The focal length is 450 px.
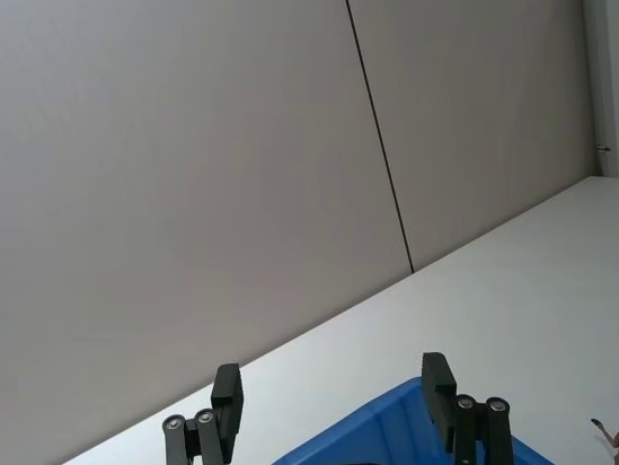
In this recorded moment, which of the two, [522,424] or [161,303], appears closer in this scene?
[522,424]

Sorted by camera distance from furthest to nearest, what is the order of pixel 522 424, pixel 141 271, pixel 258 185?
1. pixel 258 185
2. pixel 141 271
3. pixel 522 424

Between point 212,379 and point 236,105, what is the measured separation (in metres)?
0.335

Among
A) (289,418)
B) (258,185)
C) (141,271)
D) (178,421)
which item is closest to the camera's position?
(178,421)

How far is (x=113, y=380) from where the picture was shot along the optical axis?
498 millimetres

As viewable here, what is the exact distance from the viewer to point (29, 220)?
438 mm

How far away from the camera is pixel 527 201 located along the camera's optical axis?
2.475 ft

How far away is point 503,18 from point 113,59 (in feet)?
1.819

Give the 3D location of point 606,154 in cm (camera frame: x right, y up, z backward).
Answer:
(51.7, 13.7, -76.8)

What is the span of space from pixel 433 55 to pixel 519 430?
48.3cm

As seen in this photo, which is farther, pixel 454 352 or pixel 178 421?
pixel 454 352

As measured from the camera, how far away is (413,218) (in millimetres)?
656

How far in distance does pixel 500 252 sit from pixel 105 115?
21.48 inches

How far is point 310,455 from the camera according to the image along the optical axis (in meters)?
0.303

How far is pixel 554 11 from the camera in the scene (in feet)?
2.287

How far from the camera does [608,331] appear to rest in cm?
43.5

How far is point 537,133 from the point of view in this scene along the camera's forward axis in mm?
733

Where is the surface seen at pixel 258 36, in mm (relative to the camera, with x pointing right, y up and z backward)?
(-59, 227, -510)

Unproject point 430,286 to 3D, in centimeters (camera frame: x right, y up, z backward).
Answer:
(16.7, -7.4, -61.8)

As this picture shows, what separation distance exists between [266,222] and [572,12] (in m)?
0.616

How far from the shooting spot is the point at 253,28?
50.6 cm

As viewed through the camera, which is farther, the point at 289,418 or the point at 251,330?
the point at 251,330

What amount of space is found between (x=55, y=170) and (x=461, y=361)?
454 mm
